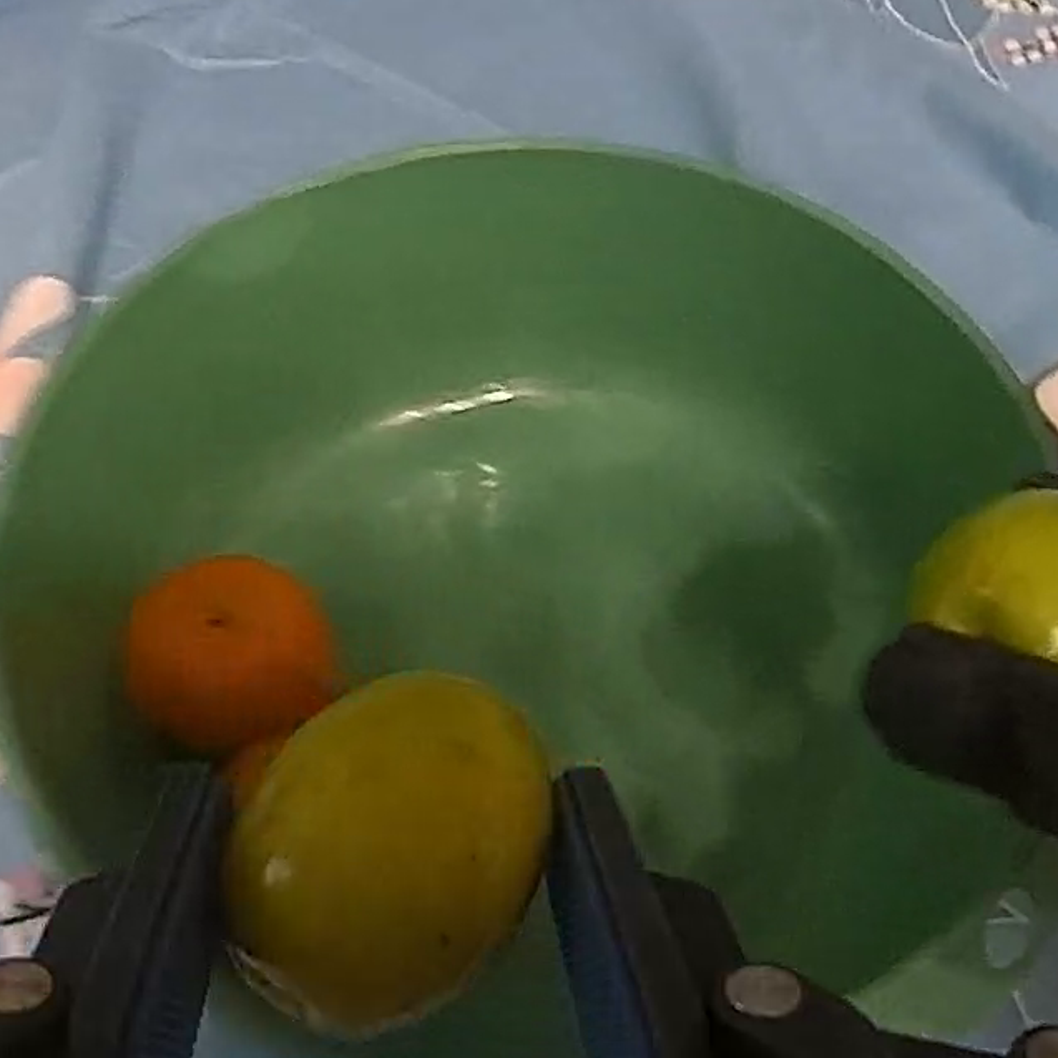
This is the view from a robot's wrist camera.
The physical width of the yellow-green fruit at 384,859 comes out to 3.1cm.
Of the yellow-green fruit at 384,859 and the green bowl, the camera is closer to the yellow-green fruit.
